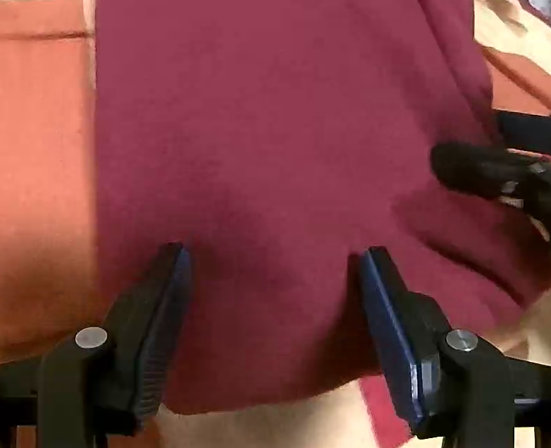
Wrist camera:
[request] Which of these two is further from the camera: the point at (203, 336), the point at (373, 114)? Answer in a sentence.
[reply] Of the point at (203, 336) and the point at (373, 114), the more remote from the camera is the point at (373, 114).
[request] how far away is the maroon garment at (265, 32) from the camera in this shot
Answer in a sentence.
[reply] Relative to the camera, the maroon garment at (265, 32) sits at a depth of 14.6 cm.
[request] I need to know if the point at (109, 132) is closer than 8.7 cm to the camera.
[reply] no
